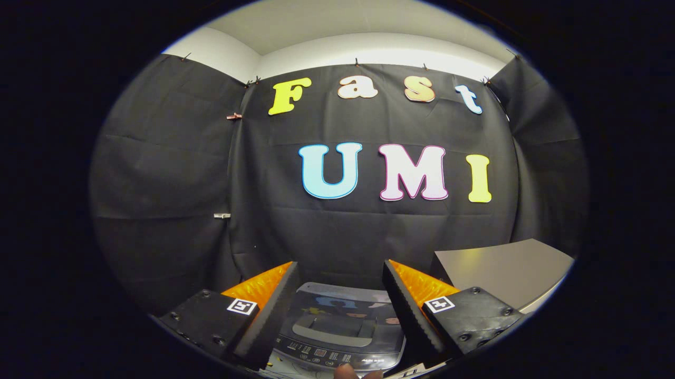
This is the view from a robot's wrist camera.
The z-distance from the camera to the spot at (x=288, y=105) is 27.8 inches.
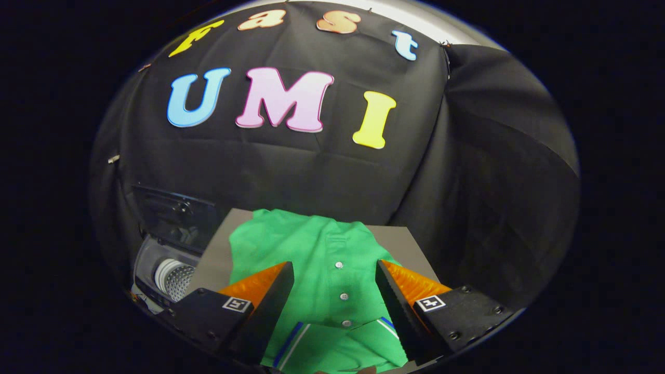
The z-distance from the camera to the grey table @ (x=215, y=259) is 7.3 inches.
